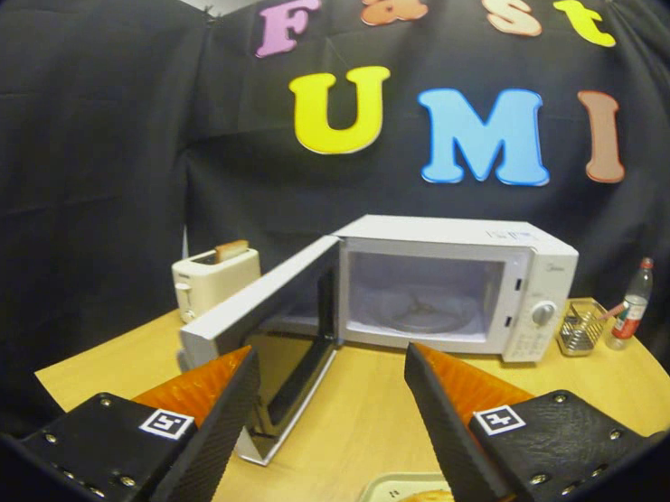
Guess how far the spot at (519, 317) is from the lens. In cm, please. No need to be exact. It's 39 cm away.
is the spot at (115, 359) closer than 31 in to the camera Yes.
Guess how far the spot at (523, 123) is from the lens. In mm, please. It's 600 mm away.
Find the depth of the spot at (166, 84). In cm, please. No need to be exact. Roughly 75 cm.
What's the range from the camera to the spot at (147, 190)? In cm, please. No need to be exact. I'd say 81 cm.
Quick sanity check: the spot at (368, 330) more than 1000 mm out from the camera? No.
